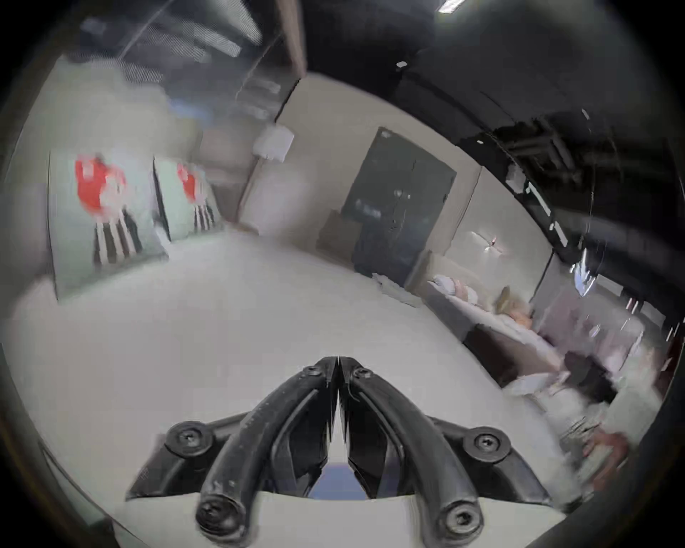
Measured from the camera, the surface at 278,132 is 1.648 metres away.
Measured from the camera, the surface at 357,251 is 2.996 metres away.
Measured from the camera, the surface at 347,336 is 0.605 metres away.
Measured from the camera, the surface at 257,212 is 2.541 metres away.
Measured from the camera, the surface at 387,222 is 2.911 metres away.
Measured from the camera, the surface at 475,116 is 1.675 metres away.
